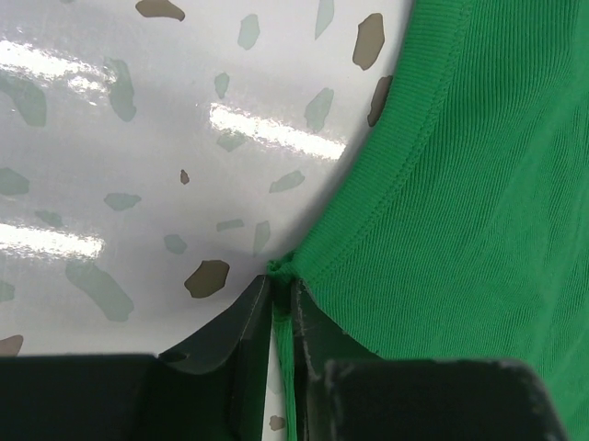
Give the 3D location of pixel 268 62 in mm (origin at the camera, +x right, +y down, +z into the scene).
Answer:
(-12, -58, 128)

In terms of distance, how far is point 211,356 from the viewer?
7.0 cm

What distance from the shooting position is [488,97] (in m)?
0.152

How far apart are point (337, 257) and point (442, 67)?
0.088m

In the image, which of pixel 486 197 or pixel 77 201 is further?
pixel 486 197

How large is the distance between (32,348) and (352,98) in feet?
0.503

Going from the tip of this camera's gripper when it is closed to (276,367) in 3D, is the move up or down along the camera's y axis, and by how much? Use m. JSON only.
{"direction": "down", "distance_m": 0.043}

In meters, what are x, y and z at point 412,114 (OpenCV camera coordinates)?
(0.046, -0.044, 0.146)

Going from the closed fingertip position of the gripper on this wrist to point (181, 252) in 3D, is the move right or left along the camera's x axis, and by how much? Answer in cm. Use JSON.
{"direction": "left", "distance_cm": 3.7}

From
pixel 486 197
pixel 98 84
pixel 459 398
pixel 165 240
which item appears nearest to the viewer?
pixel 459 398

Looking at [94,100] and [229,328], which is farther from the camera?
[94,100]

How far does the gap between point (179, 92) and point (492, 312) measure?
193 mm

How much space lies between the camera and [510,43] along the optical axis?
0.489 ft

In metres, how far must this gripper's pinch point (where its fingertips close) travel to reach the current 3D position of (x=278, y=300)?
0.009

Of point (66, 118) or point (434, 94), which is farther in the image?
point (434, 94)

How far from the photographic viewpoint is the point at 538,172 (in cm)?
18.0

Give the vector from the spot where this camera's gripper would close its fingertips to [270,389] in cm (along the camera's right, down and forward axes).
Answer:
(-0.6, 5.5, 2.3)

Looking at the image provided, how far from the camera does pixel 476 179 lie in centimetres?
16.3

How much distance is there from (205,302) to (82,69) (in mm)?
93

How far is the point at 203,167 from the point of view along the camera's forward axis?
13.1 cm

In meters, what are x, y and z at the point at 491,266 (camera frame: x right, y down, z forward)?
(0.100, 0.023, 0.185)

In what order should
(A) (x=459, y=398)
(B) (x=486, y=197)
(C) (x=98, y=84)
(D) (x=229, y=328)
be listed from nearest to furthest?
(A) (x=459, y=398) → (D) (x=229, y=328) → (C) (x=98, y=84) → (B) (x=486, y=197)

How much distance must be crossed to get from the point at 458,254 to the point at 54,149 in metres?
0.173

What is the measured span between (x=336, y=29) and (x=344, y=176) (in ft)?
0.183

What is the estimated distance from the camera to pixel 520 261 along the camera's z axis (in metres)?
0.192

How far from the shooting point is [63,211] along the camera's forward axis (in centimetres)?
12.0

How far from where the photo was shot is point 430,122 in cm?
14.7
